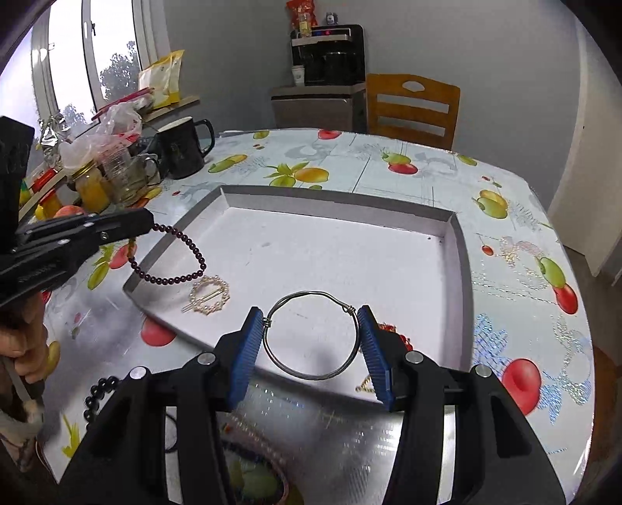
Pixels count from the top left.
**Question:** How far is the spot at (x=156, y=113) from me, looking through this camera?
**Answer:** 749 millimetres

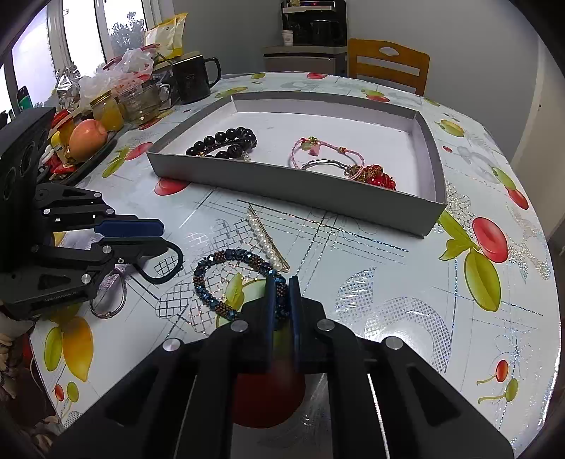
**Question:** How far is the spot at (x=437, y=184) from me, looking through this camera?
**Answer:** 136 millimetres

